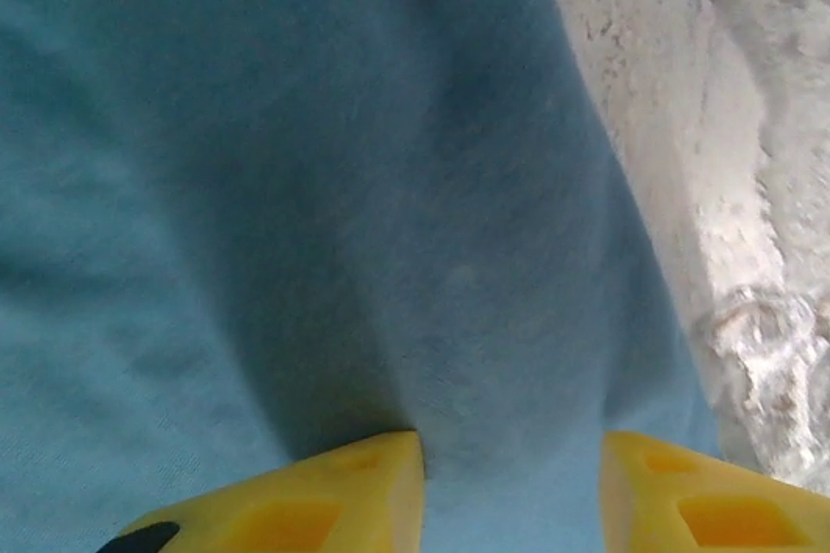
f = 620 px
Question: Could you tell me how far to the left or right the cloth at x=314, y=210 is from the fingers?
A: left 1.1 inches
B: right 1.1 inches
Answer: A

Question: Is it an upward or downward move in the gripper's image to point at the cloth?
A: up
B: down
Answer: A

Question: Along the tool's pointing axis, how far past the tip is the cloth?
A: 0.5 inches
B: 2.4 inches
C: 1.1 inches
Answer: A

